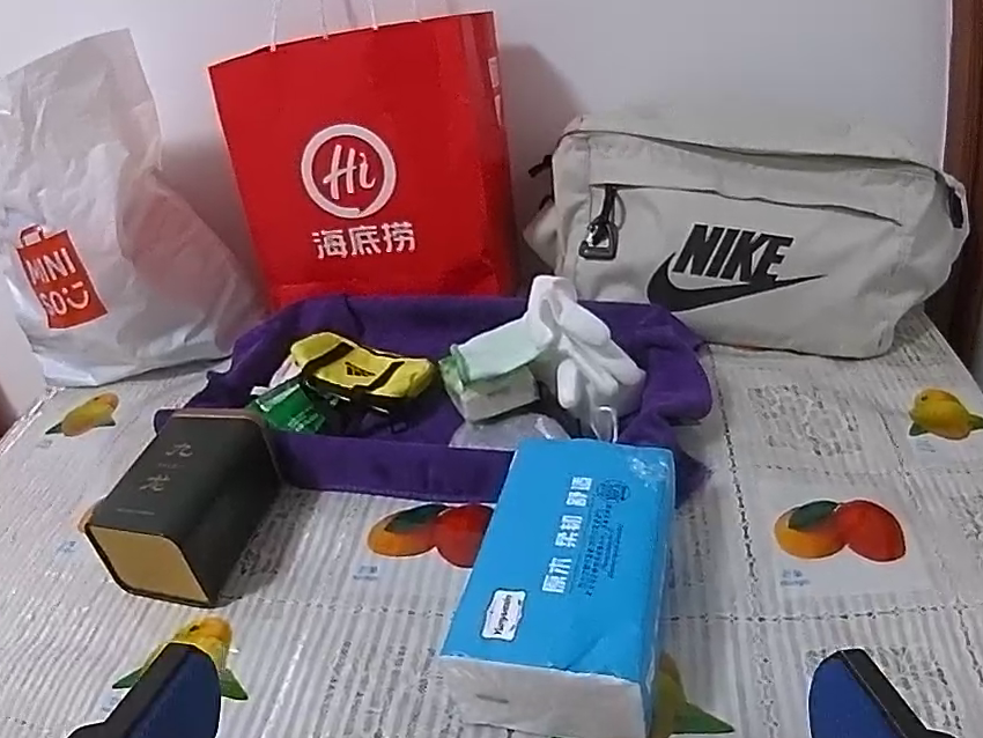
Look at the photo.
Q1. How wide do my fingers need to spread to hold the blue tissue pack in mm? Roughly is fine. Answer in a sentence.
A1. Measured across, the blue tissue pack comes to 89mm.

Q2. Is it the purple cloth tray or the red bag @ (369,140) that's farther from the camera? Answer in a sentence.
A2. Of the two, the purple cloth tray and the red bag @ (369,140), the farther is the red bag.

